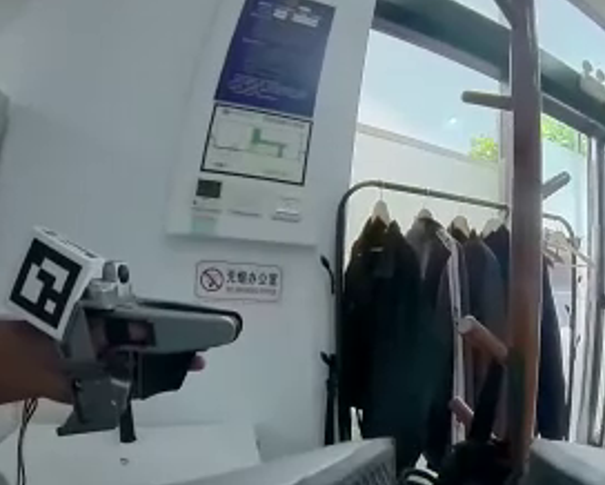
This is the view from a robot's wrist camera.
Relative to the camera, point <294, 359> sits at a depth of 100.8cm.
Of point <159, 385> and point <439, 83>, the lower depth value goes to point <159, 385>.
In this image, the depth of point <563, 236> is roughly 103.3cm.
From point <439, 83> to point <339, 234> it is 109.5cm.
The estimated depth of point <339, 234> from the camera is 102.9cm.
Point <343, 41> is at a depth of 110.7cm.
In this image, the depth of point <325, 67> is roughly 108.8cm.
